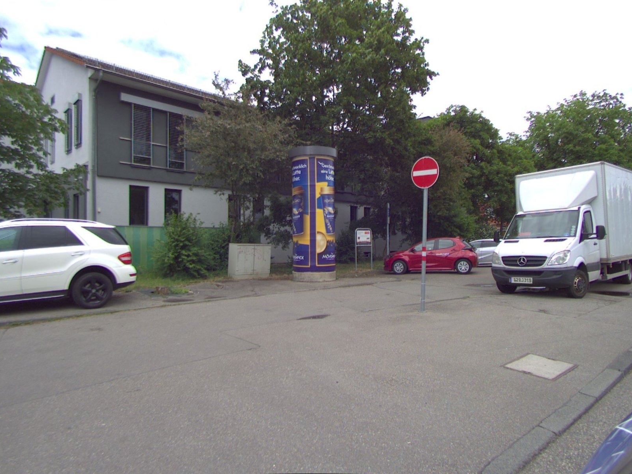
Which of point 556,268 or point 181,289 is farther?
point 181,289

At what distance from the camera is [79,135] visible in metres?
16.3

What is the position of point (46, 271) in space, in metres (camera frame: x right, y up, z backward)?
(-5.28, -0.66, -7.66)

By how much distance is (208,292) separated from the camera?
413 inches

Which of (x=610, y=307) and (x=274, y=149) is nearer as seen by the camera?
(x=610, y=307)

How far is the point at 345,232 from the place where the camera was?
69.1ft

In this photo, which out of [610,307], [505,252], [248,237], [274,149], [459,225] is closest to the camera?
[610,307]

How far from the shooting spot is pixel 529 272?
9.63 meters

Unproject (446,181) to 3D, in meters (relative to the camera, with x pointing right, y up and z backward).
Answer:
(6.57, 2.70, -19.75)

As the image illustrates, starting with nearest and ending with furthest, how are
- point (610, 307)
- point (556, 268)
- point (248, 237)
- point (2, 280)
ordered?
point (2, 280) < point (610, 307) < point (556, 268) < point (248, 237)

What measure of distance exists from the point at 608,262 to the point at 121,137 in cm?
1712

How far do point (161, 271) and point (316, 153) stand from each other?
6277mm

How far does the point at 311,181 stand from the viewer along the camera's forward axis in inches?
486

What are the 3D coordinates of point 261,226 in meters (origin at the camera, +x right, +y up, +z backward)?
(-2.41, 0.45, -17.17)

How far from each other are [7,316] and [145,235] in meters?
6.97

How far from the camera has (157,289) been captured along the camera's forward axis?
10176mm

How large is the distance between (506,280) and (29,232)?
10985 millimetres

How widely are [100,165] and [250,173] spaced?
7048 mm

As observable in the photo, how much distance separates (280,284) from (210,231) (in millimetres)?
5276

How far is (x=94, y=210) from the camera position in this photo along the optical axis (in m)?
15.0

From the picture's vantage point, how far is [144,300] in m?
9.14

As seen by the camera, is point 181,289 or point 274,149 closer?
point 181,289

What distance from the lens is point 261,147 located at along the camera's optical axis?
496 inches
